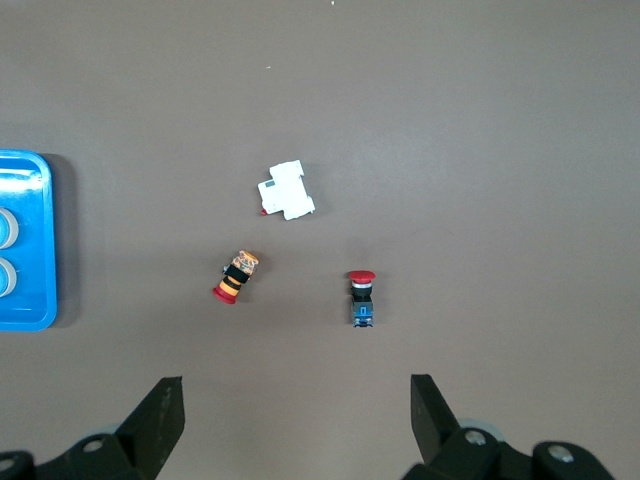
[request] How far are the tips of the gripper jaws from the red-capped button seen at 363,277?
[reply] 15.7 inches.
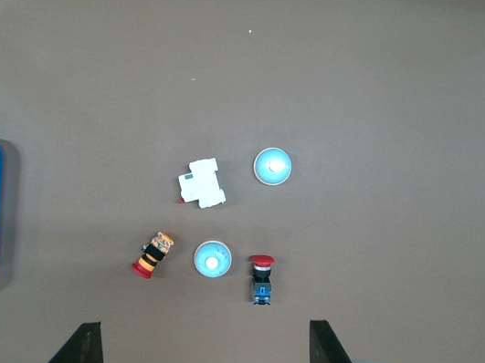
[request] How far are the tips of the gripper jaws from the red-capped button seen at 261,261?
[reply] 17.0 inches.
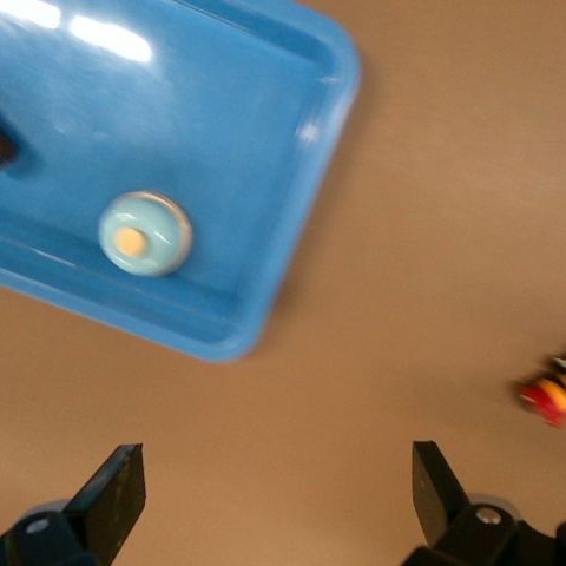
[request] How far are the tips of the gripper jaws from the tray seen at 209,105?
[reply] 10.6 inches.
